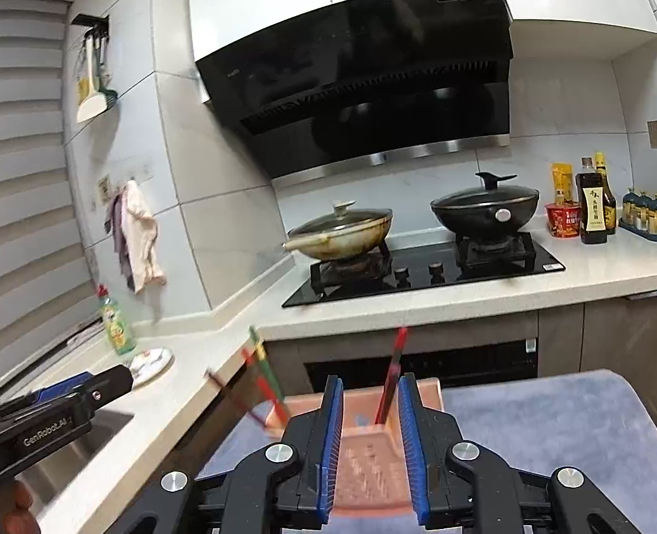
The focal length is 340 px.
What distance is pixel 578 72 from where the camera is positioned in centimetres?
90.1

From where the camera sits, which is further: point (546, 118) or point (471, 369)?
point (546, 118)

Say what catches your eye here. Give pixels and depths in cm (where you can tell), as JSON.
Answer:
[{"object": "holder", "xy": [367, 470], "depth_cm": 30.8}, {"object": "red chopstick", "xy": [393, 373]}]

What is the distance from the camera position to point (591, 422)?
1.086 feet

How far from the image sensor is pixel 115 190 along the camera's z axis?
2.972ft

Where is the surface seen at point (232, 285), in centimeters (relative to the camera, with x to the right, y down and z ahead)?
(-29.3, 5.3, 102.6)

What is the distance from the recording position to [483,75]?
0.859m

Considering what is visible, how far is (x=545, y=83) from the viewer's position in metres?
0.965

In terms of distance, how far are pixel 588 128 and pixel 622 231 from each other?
0.416m

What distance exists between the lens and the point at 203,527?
6.0cm

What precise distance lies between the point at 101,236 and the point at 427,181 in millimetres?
1159

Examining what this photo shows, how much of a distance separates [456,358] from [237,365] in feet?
1.679

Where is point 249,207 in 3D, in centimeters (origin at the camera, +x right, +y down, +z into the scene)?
(-28.0, -21.0, 118.7)

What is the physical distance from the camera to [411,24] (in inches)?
29.08

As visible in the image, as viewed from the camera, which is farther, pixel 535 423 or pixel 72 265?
pixel 72 265

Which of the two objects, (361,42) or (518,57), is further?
(518,57)

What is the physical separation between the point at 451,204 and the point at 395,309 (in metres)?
0.341

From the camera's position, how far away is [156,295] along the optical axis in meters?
0.967
